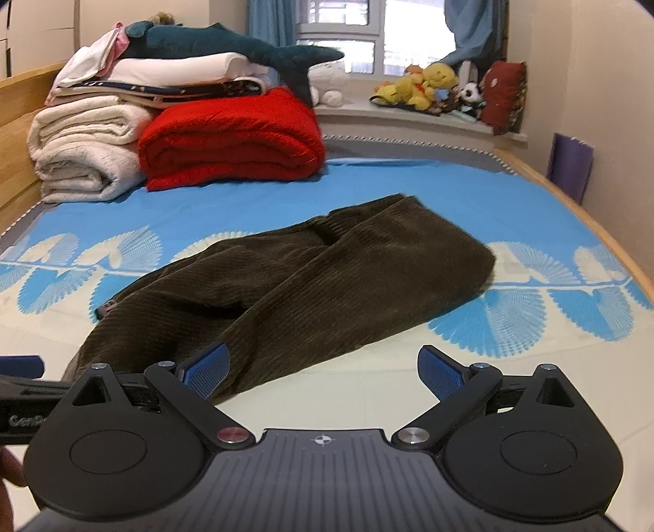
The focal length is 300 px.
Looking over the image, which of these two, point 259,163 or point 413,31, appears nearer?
point 259,163

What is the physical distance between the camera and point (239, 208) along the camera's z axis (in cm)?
69.6

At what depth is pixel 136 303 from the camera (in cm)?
31.9

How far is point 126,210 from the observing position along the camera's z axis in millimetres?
713

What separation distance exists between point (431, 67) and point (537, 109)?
0.534 metres

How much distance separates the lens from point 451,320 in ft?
1.377

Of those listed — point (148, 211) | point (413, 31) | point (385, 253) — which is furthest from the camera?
point (413, 31)

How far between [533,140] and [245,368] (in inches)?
58.56

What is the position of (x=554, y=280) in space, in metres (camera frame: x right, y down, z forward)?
(0.460, 0.013, 0.485)

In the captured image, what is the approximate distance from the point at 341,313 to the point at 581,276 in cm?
54.7

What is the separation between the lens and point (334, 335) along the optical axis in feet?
1.248

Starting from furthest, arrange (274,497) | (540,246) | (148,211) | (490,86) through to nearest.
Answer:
(490,86) > (148,211) > (540,246) > (274,497)

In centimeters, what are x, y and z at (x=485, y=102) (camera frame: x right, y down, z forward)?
(74.9, -79.6, 111.0)

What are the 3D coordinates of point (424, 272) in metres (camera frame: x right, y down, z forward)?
(0.153, -0.002, 0.452)

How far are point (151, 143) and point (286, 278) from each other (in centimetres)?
62.5

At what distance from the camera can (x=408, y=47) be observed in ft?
5.015

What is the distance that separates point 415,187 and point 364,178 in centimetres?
14.7

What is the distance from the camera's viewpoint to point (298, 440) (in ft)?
0.182

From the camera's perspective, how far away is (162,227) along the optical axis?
62.9 cm

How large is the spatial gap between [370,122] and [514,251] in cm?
84.9

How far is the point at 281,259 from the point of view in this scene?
49.2 cm

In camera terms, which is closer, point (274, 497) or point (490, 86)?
point (274, 497)
